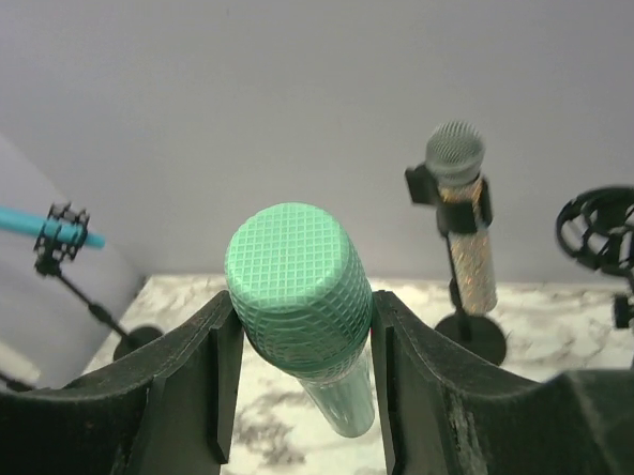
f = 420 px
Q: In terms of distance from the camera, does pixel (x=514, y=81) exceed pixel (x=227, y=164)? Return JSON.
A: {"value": false}
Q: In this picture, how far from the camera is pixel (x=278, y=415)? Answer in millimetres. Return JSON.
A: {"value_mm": 653}
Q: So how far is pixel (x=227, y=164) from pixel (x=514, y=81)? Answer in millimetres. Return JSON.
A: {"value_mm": 442}
